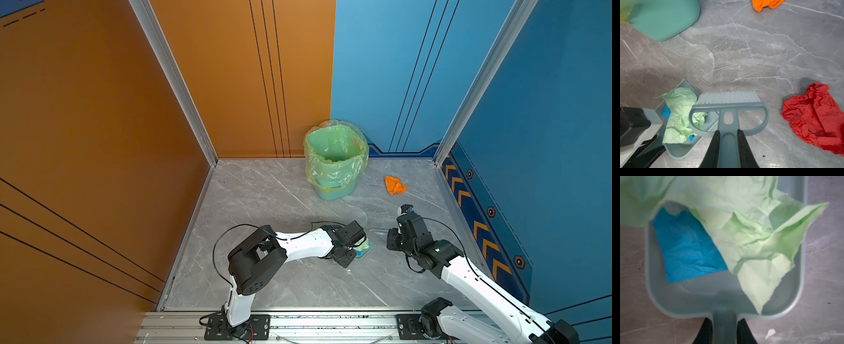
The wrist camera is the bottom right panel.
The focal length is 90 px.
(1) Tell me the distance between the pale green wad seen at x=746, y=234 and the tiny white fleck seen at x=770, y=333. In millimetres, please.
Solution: 107 millimetres.
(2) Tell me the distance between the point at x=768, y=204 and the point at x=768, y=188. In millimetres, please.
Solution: 10 millimetres.
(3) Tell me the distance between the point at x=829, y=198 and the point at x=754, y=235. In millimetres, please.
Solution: 93 millimetres.
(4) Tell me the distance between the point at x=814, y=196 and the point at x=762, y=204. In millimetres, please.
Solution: 67 millimetres.
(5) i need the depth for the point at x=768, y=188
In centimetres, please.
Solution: 6.5 centimetres.
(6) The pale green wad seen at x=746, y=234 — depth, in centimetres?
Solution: 6.0 centimetres.
